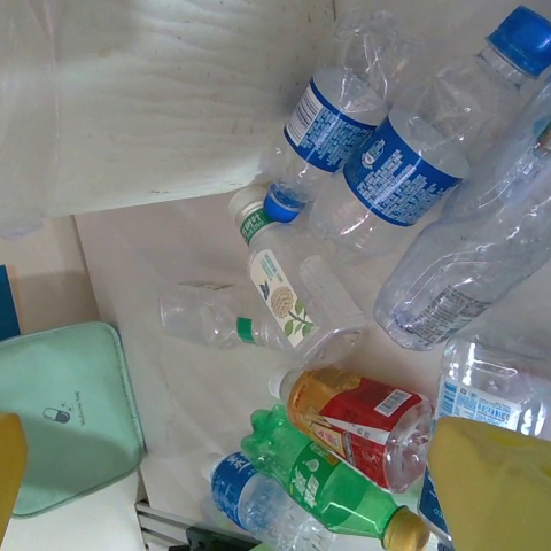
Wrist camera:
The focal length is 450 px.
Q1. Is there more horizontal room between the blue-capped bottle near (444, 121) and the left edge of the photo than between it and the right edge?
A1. yes

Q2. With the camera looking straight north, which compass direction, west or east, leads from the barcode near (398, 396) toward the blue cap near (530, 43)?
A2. east

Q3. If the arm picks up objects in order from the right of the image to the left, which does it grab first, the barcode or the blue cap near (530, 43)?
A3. the blue cap

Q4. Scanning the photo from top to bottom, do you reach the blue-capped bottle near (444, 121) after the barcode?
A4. no

